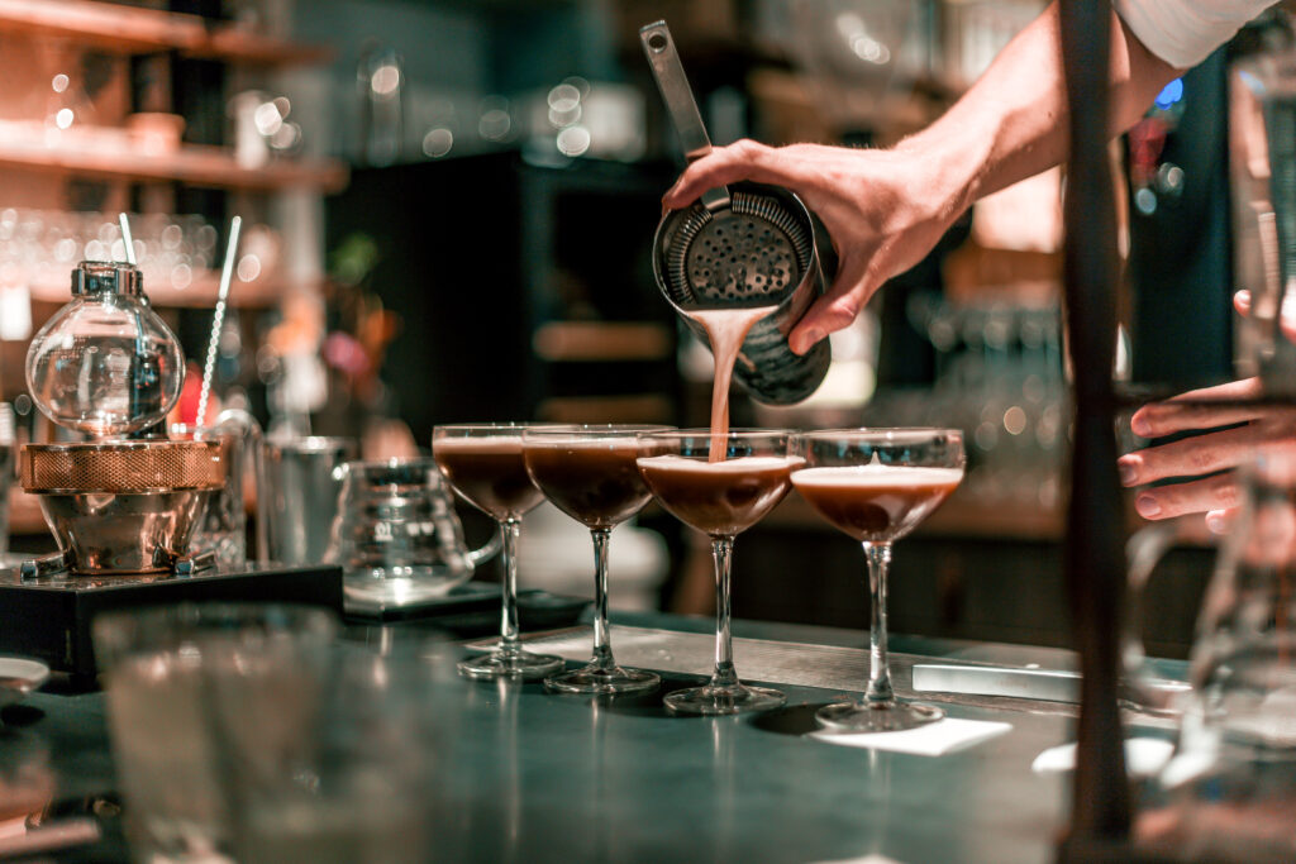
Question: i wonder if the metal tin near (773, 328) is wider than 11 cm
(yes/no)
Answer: No

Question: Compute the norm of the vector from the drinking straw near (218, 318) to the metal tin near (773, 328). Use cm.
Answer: I'd say 36.7 cm.

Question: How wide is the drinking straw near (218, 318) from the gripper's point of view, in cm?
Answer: My estimate is 0.7 cm.

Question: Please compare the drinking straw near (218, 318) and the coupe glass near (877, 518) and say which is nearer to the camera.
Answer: I'd say the coupe glass.

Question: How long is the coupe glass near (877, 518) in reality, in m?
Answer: Estimated 0.154 m.

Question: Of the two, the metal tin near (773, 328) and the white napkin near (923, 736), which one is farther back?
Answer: The metal tin is deeper.

